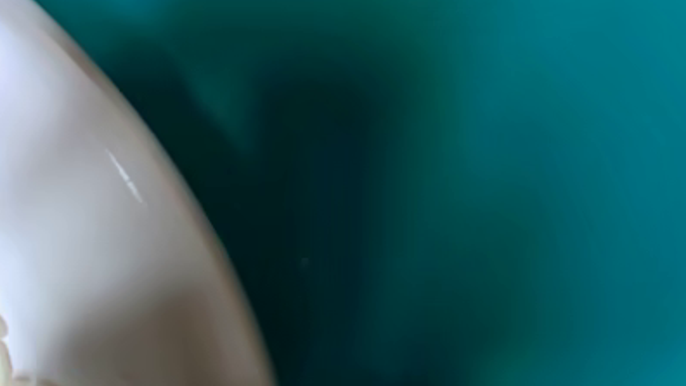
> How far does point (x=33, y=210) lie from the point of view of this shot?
Around 8.0 centimetres.
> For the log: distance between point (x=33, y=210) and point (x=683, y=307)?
Somewhere around 10.5 centimetres.
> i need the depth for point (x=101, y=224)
8.1 centimetres.
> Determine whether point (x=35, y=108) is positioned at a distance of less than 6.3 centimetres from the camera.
no
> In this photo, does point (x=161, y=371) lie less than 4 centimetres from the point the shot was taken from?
no
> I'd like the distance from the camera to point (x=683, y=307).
About 9.5 centimetres.
